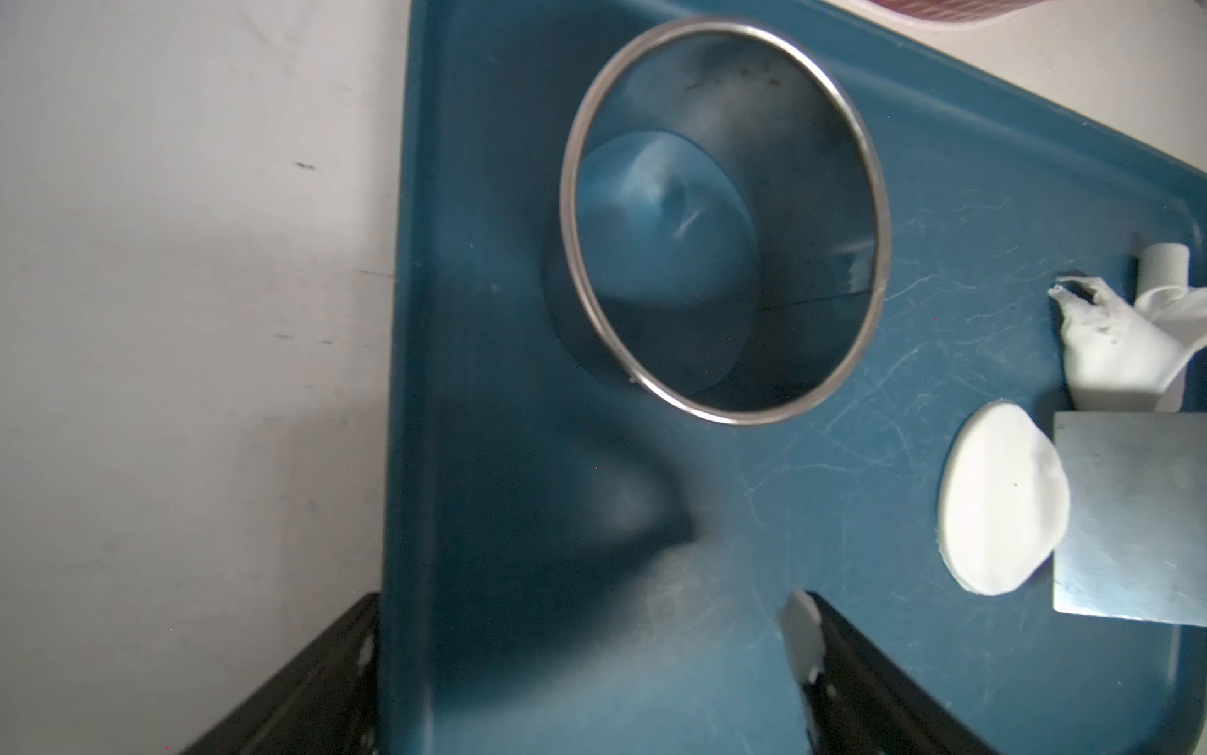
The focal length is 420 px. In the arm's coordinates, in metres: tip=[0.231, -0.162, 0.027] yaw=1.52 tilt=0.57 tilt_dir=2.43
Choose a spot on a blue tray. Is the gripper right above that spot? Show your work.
Blue tray: pixel (605, 536)
Spot straight below the gripper: (576, 578)
Offset right in the image ≈ 0.009 m
Offset up in the image ≈ 0.008 m
Image right, in the arm's axes = (cos(yaw), sin(yaw)) = (cos(1.52), sin(1.52)) = (0.051, 0.999)
Image up, in the arm's axes = (-sin(yaw), cos(yaw)) = (-0.999, 0.051)
Move = offset right · image right + offset up · image up = 0.009 · (0.051, 0.999) + 0.008 · (-0.999, 0.051) = (-0.008, 0.009) m
Target = tip + move = (0.231, -0.162) + (-0.008, 0.009) = (0.223, -0.153) m
Distance to move = √((-0.008)² + 0.009²) = 0.012 m
Lined up (within 0.02 m)? 0.012 < 0.02, so yes
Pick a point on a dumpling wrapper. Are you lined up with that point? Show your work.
Dumpling wrapper: pixel (1003, 494)
Spot straight below the gripper: (576, 578)
Offset right in the image ≈ 0.170 m
Offset up in the image ≈ 0.003 m
Image right, in the arm's axes = (cos(yaw), sin(yaw)) = (cos(1.52), sin(1.52)) = (0.051, 0.999)
Image up, in the arm's axes = (-sin(yaw), cos(yaw)) = (-0.999, 0.051)
Move = offset right · image right + offset up · image up = 0.170 · (0.051, 0.999) + 0.003 · (-0.999, 0.051) = (0.006, 0.170) m
Target = tip + move = (0.231, -0.162) + (0.006, 0.170) = (0.237, 0.008) m
Distance to move = √(0.006² + 0.170²) = 0.170 m
Lined up (within 0.02 m)? 0.170 ≥ 0.02, so no
